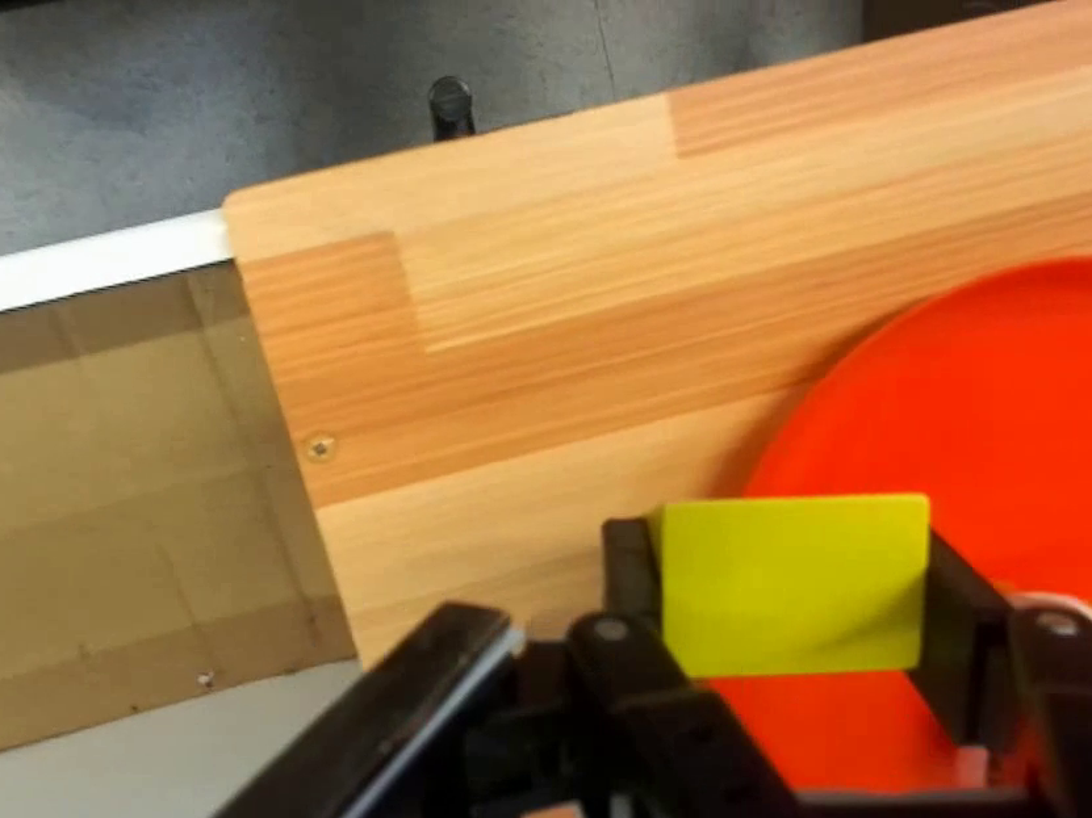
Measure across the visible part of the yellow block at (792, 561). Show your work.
Real span: about 2.8 cm
Edge pixels: (790, 498), (796, 675)
Span in the image = sqrt((796 - 790)^2 + (675 - 498)^2) = 177 px
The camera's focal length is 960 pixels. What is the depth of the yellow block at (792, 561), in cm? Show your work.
Distance = focal length * real span / span in the image = 960 * 2.8 / 177 = 15.2 cm
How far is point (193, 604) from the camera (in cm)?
33.5
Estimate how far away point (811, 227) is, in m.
0.244
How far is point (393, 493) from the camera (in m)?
0.246
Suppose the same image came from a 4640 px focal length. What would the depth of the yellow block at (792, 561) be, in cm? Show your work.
Distance = focal length * real span / span in the image = 4640 * 2.8 / 177 = 73.4 cm
